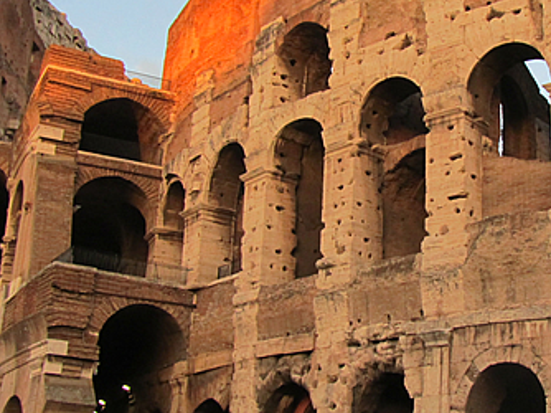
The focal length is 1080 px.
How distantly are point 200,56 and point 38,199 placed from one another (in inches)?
176

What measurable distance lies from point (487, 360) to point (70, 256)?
30.3ft

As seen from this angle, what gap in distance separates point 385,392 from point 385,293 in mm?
1674

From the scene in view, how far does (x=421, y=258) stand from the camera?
53.6 ft

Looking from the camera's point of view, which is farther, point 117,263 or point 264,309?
point 117,263

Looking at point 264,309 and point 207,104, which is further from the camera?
point 207,104

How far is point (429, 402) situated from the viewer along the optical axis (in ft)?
50.9

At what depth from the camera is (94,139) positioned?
26.7 m

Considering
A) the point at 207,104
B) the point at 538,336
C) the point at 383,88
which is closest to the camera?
the point at 538,336

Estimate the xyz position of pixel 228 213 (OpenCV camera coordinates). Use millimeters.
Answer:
(-903, 141, 21629)

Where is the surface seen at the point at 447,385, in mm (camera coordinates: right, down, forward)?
(2473, 2576, 15410)

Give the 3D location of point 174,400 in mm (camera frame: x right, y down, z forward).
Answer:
(-1858, 3614, 20715)

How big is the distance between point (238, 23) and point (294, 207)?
4.70m

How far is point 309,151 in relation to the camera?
66.7ft

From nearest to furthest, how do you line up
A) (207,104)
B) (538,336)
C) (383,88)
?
(538,336), (383,88), (207,104)

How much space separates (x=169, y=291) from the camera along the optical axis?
20.6m

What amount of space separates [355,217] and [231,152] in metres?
4.65

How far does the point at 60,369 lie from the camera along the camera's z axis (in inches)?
739

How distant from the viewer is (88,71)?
79.5 feet

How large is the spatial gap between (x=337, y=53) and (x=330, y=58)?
787mm

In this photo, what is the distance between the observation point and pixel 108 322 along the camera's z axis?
2196cm

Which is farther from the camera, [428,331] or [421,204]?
[421,204]

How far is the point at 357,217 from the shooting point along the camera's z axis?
699 inches
